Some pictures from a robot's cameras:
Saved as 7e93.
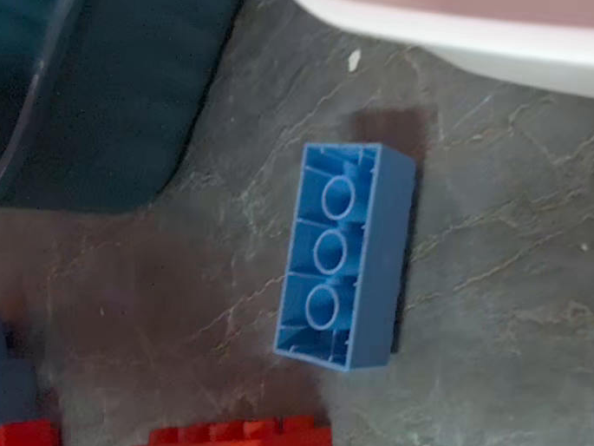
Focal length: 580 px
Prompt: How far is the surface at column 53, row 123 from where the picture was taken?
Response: 24 centimetres

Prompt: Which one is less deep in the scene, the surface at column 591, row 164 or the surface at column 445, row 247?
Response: the surface at column 591, row 164

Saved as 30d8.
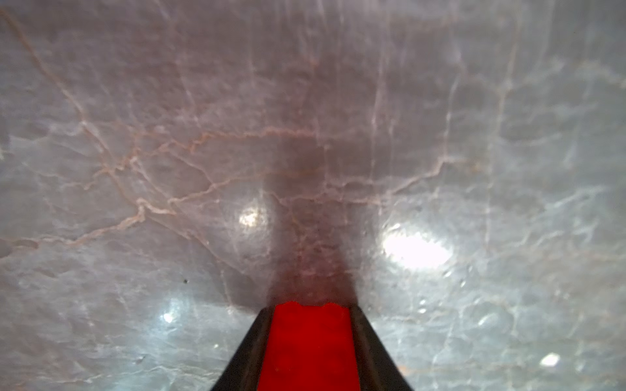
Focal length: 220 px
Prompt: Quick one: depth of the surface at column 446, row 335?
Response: 10 centimetres

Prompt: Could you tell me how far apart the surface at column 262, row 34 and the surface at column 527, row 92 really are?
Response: 8 centimetres

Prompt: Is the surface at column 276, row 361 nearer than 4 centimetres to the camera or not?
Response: no

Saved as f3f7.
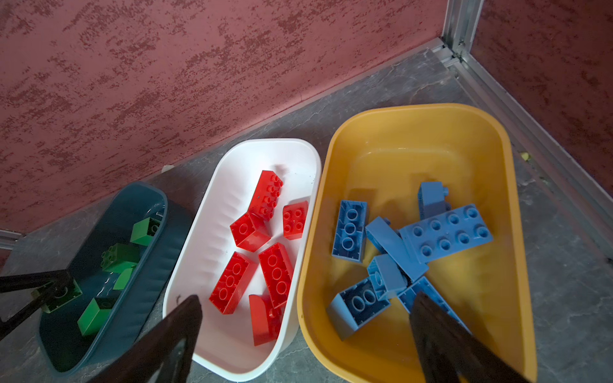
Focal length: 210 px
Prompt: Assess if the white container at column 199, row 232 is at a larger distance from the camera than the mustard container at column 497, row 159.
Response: yes

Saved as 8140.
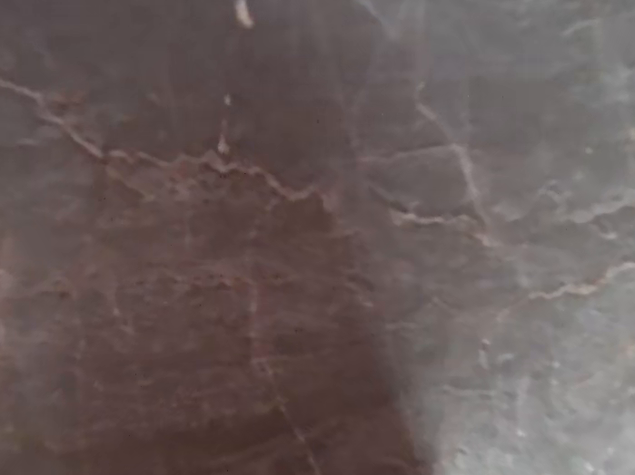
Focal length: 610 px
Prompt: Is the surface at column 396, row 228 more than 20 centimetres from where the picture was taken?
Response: no

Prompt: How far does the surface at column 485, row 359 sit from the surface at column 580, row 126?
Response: 4 centimetres

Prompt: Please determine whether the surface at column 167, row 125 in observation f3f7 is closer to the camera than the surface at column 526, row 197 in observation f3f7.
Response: no

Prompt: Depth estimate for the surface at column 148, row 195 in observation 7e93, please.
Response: 28 centimetres

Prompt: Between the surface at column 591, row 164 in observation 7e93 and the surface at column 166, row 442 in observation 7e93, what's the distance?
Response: 17 centimetres

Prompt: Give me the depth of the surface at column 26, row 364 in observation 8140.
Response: 9 centimetres

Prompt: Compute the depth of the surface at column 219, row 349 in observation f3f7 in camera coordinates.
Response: 23 centimetres

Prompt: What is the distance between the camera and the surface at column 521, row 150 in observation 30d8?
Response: 7 centimetres

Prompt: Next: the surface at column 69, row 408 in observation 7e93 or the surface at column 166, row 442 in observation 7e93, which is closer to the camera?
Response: the surface at column 166, row 442 in observation 7e93

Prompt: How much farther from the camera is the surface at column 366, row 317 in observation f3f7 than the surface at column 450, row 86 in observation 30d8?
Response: 14 centimetres

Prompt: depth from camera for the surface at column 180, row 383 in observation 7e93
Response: 27 centimetres

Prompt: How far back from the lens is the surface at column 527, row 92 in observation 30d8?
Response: 6 centimetres

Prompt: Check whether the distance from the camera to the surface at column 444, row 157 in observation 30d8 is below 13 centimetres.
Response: yes

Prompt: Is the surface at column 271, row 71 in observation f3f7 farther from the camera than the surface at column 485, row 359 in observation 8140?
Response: yes

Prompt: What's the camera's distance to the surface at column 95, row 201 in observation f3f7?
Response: 56 centimetres

